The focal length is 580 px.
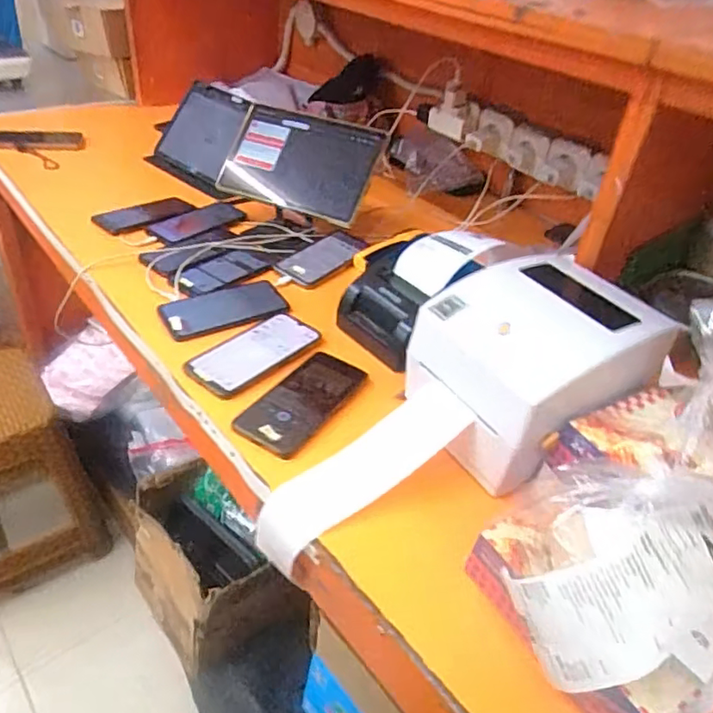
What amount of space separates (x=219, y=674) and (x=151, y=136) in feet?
3.600

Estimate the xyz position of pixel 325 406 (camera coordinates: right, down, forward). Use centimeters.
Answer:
(-3.5, 5.7, 65.9)

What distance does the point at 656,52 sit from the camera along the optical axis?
0.529m

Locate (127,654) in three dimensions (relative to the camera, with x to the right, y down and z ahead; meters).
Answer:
(-0.489, 0.638, 1.245)

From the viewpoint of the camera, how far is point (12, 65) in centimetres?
158.4

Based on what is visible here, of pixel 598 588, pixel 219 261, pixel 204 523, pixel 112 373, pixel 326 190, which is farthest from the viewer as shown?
pixel 112 373

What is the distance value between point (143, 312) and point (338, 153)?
402 millimetres

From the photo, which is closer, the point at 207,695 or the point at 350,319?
the point at 350,319

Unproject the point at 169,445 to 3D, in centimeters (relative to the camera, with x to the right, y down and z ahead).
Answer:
(-46.8, 22.3, 145.5)

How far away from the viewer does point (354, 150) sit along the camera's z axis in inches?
37.05

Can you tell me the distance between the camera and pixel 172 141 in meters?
1.254

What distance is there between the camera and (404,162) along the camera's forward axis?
127.1cm

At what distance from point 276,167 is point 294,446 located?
574mm

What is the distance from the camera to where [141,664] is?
123.1 cm

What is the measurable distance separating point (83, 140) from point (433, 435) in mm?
1104

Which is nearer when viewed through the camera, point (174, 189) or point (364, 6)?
point (364, 6)

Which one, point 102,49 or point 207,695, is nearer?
point 207,695

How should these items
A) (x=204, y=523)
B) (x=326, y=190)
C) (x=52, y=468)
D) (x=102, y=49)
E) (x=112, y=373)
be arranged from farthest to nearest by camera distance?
1. (x=112, y=373)
2. (x=102, y=49)
3. (x=52, y=468)
4. (x=204, y=523)
5. (x=326, y=190)

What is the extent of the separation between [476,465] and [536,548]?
0.374 ft

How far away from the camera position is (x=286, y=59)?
4.994 ft

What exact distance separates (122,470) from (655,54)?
4.566ft

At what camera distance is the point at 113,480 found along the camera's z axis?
1461 millimetres

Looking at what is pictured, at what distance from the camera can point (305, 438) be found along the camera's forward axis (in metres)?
0.626
